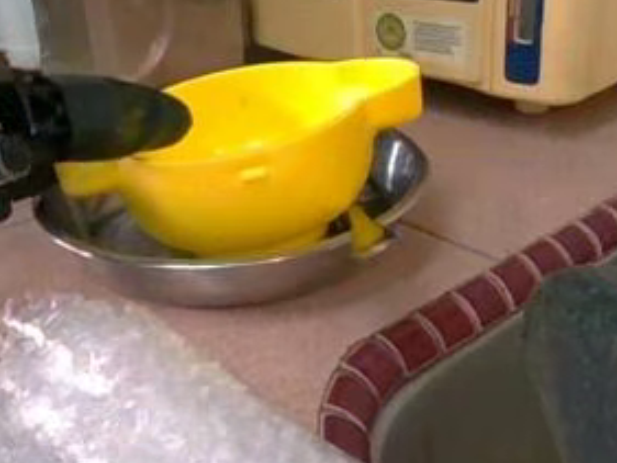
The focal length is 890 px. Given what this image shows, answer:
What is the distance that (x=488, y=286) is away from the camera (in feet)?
1.091

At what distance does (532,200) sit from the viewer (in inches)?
15.22

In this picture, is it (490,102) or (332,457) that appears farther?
(490,102)

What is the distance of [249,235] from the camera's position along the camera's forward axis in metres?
0.310

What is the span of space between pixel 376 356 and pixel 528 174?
151mm

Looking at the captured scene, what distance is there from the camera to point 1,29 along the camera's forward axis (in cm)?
59.4

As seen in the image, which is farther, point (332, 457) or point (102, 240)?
point (102, 240)

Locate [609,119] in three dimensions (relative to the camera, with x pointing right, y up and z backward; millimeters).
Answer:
(145, 55, -457)

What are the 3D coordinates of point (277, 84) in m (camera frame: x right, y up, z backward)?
(-0.014, 0.061, -0.369)

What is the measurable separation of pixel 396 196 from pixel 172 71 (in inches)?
8.68

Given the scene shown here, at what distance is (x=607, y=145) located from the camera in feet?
1.413

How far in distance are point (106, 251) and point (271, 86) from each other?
105mm

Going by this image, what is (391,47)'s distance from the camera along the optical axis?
0.470m

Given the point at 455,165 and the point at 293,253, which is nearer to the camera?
the point at 293,253

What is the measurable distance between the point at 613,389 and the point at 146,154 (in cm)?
23.8

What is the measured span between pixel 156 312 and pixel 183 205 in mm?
46

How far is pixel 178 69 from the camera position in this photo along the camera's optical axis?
20.15 inches

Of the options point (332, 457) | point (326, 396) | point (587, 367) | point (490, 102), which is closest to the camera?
point (587, 367)

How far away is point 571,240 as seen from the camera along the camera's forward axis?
0.361 meters

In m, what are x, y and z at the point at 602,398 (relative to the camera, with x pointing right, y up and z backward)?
(0.028, -0.016, -0.088)

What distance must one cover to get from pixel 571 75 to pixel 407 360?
0.187 meters

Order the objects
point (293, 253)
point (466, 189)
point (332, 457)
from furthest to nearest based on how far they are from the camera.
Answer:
1. point (466, 189)
2. point (293, 253)
3. point (332, 457)

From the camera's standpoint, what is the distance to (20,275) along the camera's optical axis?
13.79 inches
